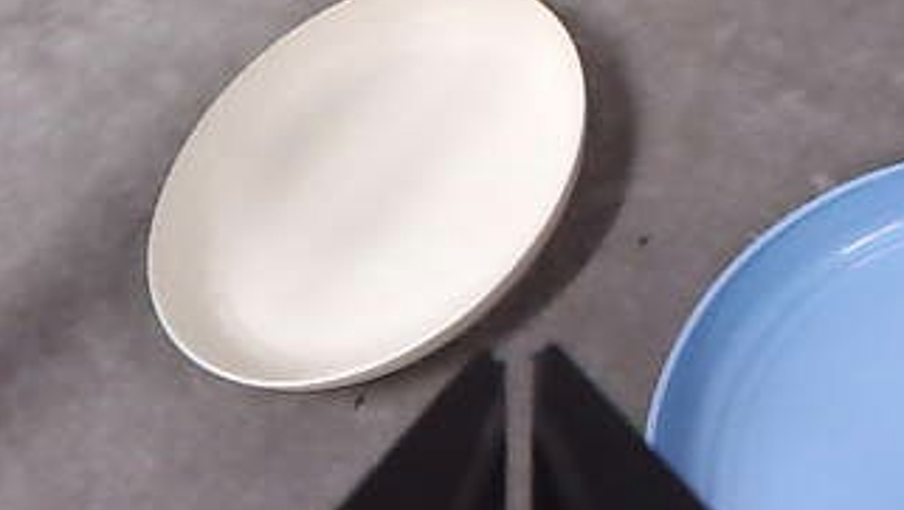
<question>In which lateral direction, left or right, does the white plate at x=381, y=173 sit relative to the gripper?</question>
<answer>Left</answer>
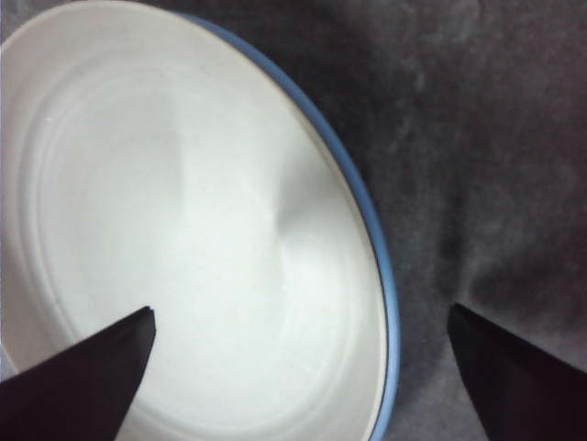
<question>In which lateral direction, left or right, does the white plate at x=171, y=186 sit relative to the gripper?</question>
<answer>Left</answer>
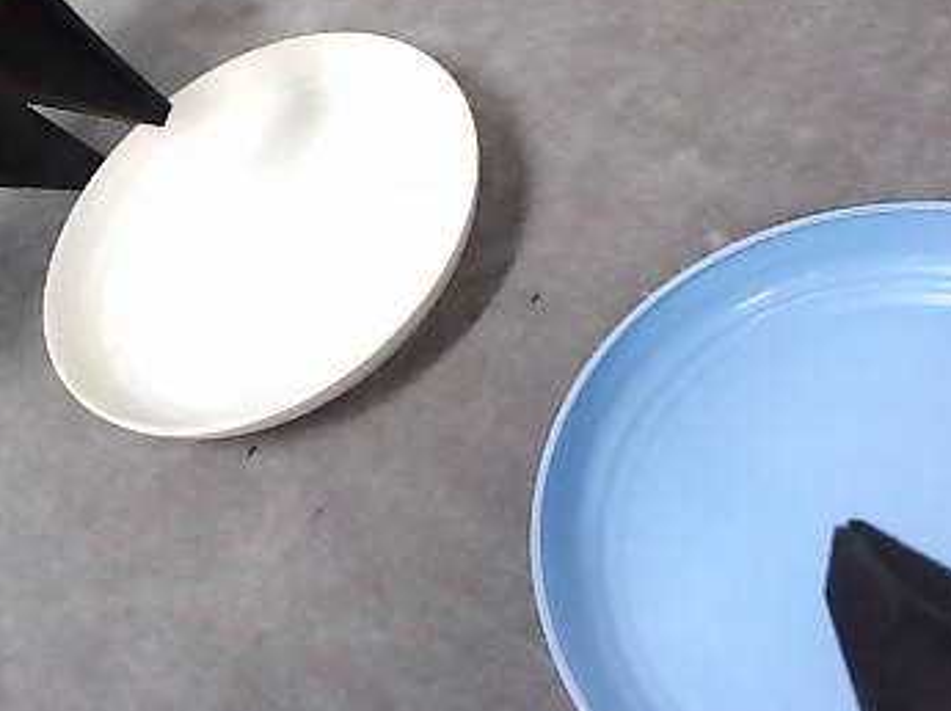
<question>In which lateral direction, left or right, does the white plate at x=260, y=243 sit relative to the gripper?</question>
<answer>Left</answer>
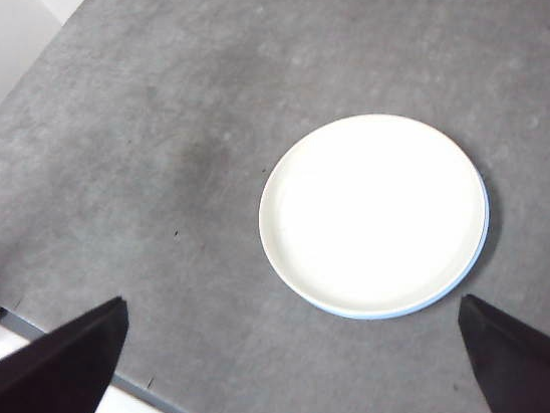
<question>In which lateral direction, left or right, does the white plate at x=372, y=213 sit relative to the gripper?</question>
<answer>Right</answer>
